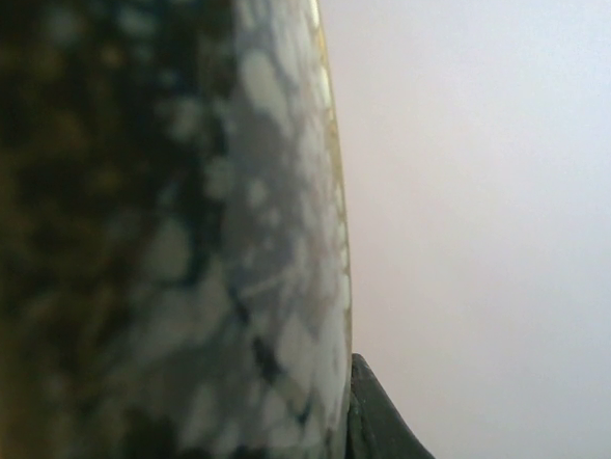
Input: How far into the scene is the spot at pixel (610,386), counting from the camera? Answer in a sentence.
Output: From the look of it, the spot at pixel (610,386) is 0.538 m from the camera.
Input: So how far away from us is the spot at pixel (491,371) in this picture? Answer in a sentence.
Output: Looking through the camera, the spot at pixel (491,371) is about 0.608 m away.
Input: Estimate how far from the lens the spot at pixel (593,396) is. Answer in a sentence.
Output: From the look of it, the spot at pixel (593,396) is 0.548 m from the camera.
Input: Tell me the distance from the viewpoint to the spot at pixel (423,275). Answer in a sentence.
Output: The z-distance from the camera to the spot at pixel (423,275) is 0.638 m.
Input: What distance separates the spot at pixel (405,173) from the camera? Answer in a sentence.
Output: The spot at pixel (405,173) has a depth from the camera of 0.632 m.
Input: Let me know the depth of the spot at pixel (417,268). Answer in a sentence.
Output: The depth of the spot at pixel (417,268) is 0.642 m.
